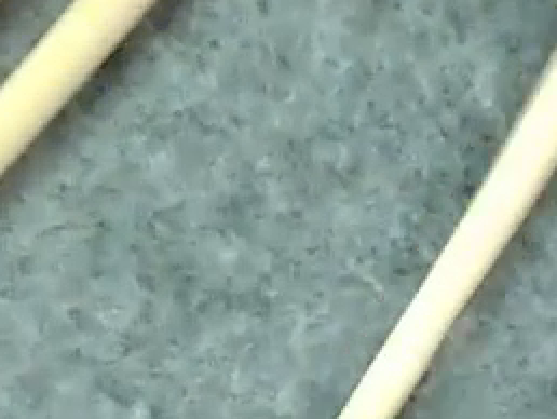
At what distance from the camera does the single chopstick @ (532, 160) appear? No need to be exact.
Roughly 4 inches from the viewpoint.
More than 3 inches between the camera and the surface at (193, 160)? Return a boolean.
True
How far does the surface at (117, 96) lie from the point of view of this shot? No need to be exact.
It's roughly 4 inches from the lens.
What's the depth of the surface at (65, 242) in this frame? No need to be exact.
Close to 4 inches.
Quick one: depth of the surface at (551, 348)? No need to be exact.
Its depth is about 4 inches.
